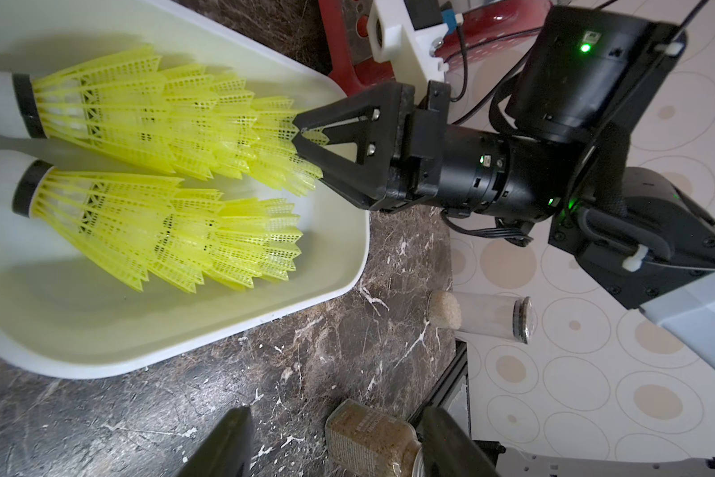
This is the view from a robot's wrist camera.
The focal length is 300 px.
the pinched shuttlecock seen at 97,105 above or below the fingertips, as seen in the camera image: above
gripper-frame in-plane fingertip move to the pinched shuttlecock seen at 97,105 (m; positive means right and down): (-0.12, -0.08)
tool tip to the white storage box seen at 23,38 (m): 0.20
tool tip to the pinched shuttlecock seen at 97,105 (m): 0.17
